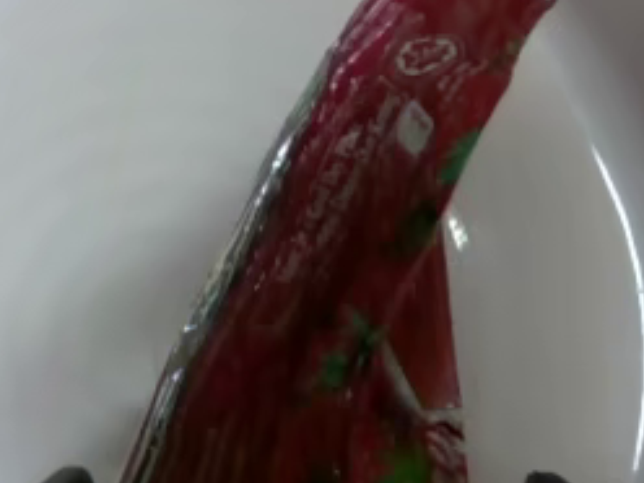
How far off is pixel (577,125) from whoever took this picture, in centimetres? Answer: 12.8 centimetres
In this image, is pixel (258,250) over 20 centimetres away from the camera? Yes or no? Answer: no
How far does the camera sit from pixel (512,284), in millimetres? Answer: 131 millimetres
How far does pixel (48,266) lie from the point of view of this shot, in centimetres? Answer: 13.7 centimetres
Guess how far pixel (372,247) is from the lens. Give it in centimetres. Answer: 11.9 centimetres
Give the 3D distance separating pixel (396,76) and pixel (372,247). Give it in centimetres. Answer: 2.4 centimetres
